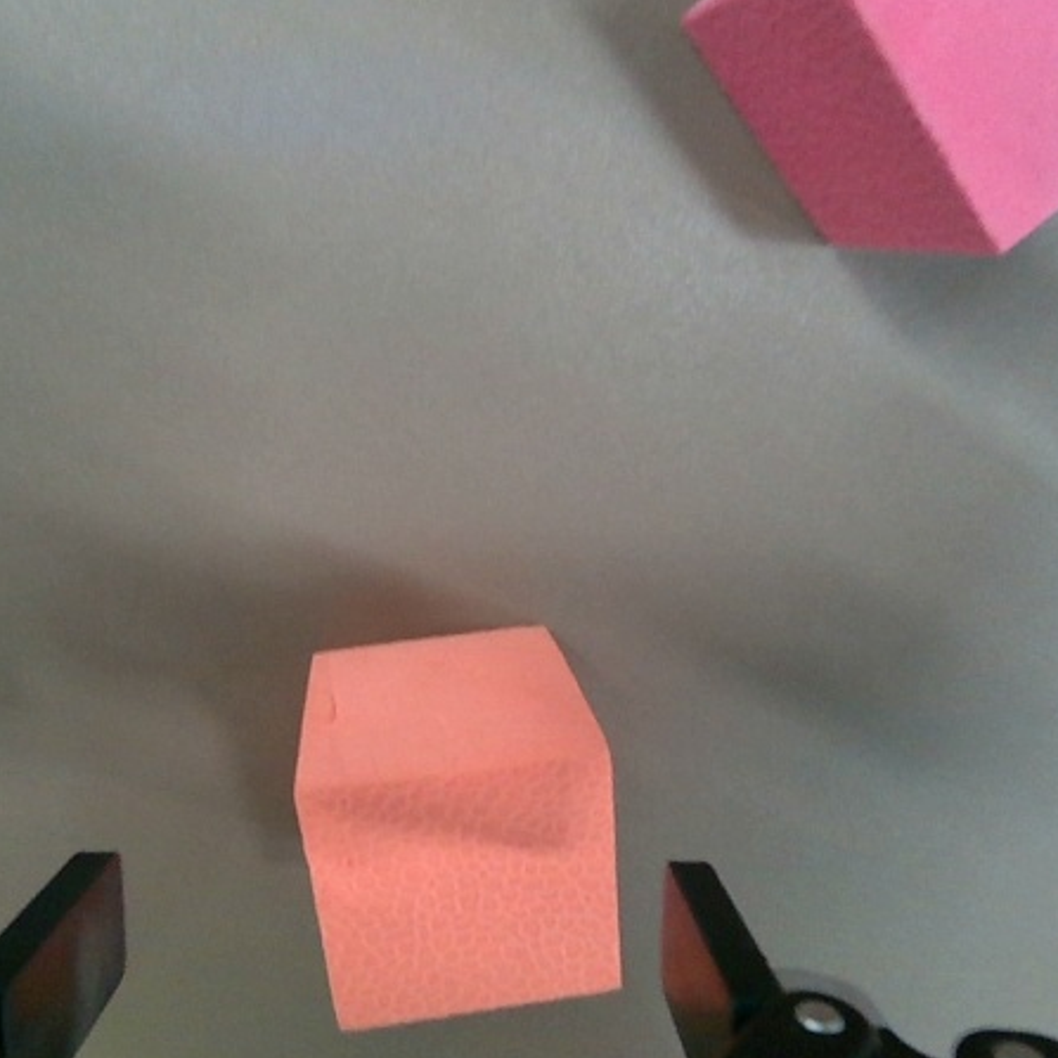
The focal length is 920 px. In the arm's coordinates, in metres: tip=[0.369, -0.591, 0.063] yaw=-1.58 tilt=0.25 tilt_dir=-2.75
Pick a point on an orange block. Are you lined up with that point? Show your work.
Orange block: pixel (453, 791)
Where the gripper would land: (393, 885)
Error right in the picture ≈ 0.011 m
Error up in the picture ≈ 0.019 m
Picture right, in the arm's axes = (cos(yaw), sin(yaw)) = (cos(-1.58), sin(-1.58)) = (-0.009, -1.000)
Picture up, in the arm's axes = (-sin(yaw), cos(yaw)) = (1.000, -0.009)
Move = error right * picture right + error up * picture up = 0.011 * (-0.009, -1.000) + 0.019 * (1.000, -0.009) = (0.019, -0.011) m
New position = tip + move = (0.369, -0.591) + (0.019, -0.011) = (0.388, -0.602) m
Distance to move = sqrt(0.019^2 + (-0.011)^2) = 0.022 m
Lined up (within 0.02 m)? 0.022 >= 0.02, so no
